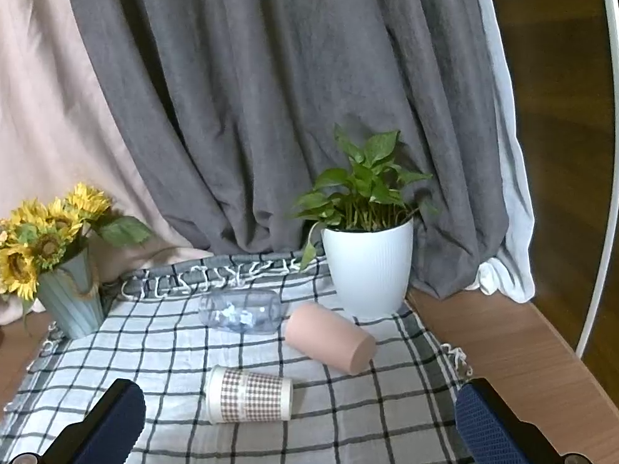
- Sorting objects by depth in ascending order, with depth measured from the camera, which comes first, the sunflower vase near <72, 299> or the brown-checked paper cup near <248, 394>?
- The brown-checked paper cup
- Suppose the brown-checked paper cup near <248, 394> is pushed on its right side, camera view. Does it slide toward the sunflower vase near <72, 299>?
- Yes
- Pushing the sunflower vase near <72, 299> in a straight line until it touches the pink cup near <329, 338>: which way does the sunflower vase near <72, 299> travel in the camera's view, left or right?
- Right
